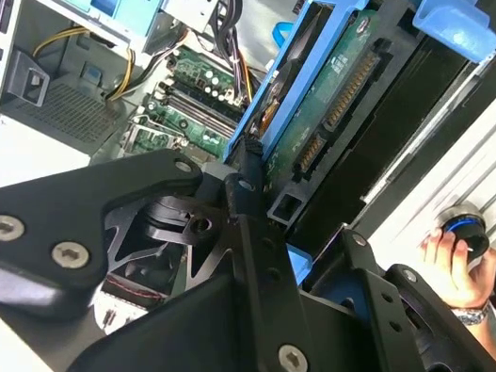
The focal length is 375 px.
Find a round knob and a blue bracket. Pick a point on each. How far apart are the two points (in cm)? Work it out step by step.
Round knob: at (466, 231), depth ≈ 51.1 cm
Blue bracket: at (447, 17), depth ≈ 10.0 cm
Difference in the image plane ≈ 25.7 cm
Depth difference = 51.1 - 10.0 = 41.1 cm
Distance = √(difference in the image plane² + depth difference²) = √(25.7² + 41.1²) = 48.5 cm
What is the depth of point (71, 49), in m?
0.43
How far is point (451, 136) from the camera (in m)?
0.30
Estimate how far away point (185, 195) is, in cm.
11.3
